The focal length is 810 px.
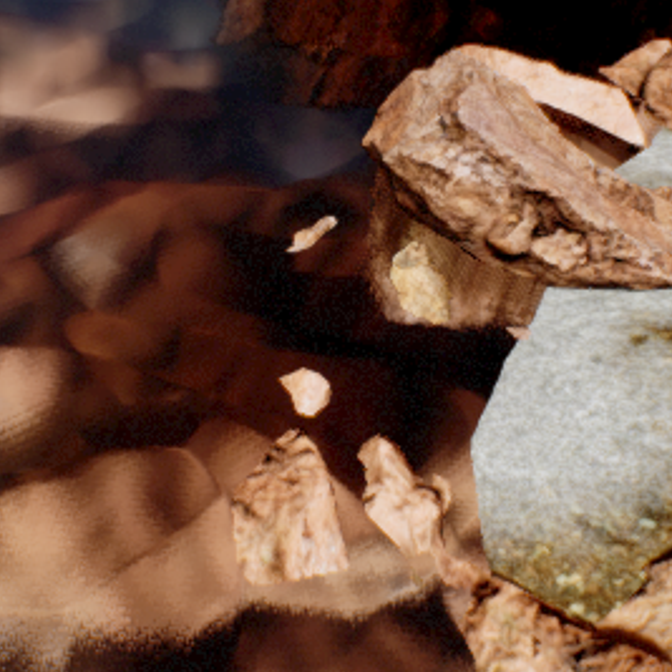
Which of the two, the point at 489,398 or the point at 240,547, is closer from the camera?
the point at 240,547

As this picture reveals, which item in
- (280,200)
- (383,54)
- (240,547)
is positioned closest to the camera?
(240,547)

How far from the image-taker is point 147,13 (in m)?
16.3

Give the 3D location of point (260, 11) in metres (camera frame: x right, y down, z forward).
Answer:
(-1.72, -7.43, 17.61)

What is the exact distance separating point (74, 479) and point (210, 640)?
2.16 metres

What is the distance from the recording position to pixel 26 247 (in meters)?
10.7

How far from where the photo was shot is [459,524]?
926cm

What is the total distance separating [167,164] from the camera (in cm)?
1270

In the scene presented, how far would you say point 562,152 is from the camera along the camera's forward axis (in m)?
13.2

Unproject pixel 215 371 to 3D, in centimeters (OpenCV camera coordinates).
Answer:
(-146, 37, 1000)

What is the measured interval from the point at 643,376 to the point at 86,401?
7.15 meters

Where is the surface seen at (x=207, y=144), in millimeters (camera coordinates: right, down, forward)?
(-2150, -3268, 13339)

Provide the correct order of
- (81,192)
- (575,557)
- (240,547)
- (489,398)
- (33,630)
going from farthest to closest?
(81,192) > (489,398) > (575,557) > (240,547) > (33,630)

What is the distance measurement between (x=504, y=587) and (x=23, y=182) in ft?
27.7

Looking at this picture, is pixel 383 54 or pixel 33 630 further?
pixel 383 54

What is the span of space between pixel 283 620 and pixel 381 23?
14754 millimetres

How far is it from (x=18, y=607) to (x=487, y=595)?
449cm

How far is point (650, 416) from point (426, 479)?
3156 mm

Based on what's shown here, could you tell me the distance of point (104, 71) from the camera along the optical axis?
14.2m

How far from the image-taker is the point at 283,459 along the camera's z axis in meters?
9.06

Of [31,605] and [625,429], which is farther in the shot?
[625,429]

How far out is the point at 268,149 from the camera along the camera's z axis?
13639 millimetres

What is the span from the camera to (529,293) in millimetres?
12472
